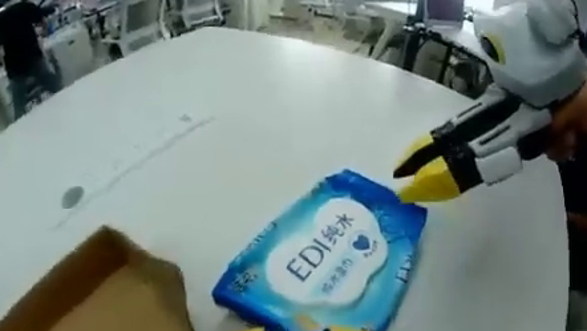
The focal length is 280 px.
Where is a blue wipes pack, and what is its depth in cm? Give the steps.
Location: (330, 263)
Edges: (273, 220), (395, 311)
Size in the image = √((395 - 273)² + (311 - 220)²) = 152 px
Actual size ≈ 12.0 cm
Depth = focal length · actual size / size in the image = 280 · 12.0 / 152 = 22.1 cm
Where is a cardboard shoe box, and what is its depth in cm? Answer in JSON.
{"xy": [102, 323], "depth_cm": 17.4}
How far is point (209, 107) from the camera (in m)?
0.433
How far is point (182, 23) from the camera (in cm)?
229.7
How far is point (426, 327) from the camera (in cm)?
20.8
